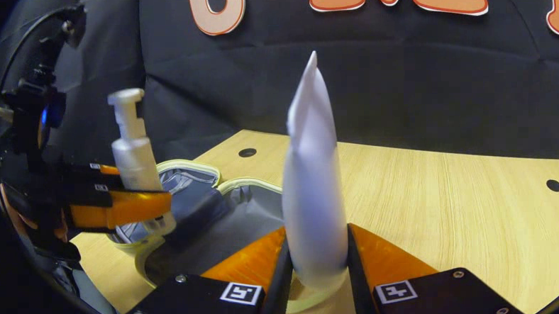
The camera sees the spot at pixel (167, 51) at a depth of 25.1 inches.
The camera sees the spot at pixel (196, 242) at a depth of 14.0 inches.
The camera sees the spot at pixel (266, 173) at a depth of 21.5 inches.
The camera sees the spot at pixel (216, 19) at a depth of 19.1 inches.
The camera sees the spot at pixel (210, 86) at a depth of 25.9 inches.
